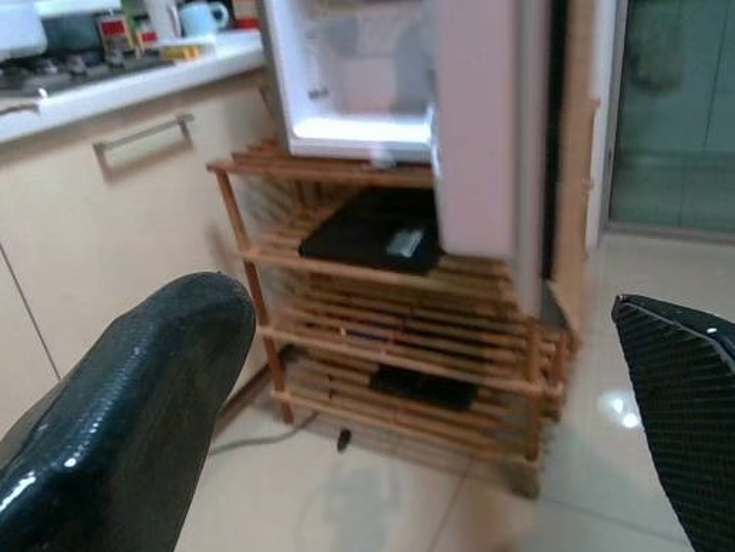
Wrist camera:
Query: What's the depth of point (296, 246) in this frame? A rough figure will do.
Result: It's about 104 cm away.
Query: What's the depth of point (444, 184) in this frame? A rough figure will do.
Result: It's about 44 cm away.
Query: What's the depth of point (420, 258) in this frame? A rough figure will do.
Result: It's about 89 cm away.
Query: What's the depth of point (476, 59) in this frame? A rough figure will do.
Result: It's about 39 cm away.
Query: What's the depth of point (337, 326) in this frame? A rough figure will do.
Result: It's about 112 cm away.
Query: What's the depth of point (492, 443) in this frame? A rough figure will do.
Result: It's about 102 cm away.
